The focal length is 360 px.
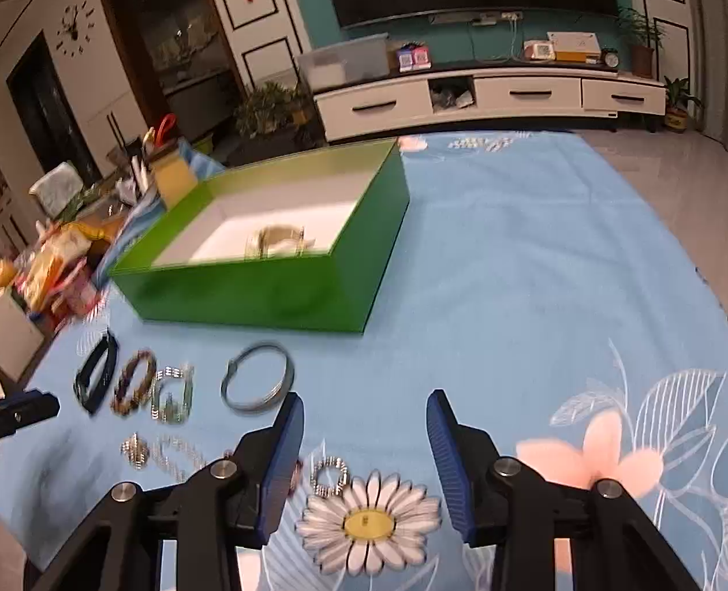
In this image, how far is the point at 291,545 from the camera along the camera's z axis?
0.501ft

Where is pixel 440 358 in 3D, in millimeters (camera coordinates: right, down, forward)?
(49, 41, 224)

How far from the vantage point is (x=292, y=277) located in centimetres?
23.1

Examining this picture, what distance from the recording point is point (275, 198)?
0.43 meters

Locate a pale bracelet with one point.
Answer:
(275, 239)

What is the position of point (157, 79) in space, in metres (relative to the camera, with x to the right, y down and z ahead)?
(-1.648, -1.749, 2.107)

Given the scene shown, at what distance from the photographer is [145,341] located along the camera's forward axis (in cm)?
32.1

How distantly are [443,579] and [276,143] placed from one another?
6.361 ft

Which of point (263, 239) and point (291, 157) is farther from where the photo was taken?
point (291, 157)

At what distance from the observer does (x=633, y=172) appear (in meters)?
1.20

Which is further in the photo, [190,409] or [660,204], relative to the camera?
[660,204]

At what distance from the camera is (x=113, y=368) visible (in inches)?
11.76

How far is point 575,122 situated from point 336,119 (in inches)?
52.74

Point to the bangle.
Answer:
(256, 377)

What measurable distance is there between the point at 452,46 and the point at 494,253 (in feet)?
6.55

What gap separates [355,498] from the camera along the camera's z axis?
0.17 meters

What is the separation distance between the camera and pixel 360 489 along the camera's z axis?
0.17 meters

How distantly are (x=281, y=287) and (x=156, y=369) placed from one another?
0.16 metres

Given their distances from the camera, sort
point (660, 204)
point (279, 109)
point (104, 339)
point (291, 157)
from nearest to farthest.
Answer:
point (104, 339)
point (291, 157)
point (660, 204)
point (279, 109)
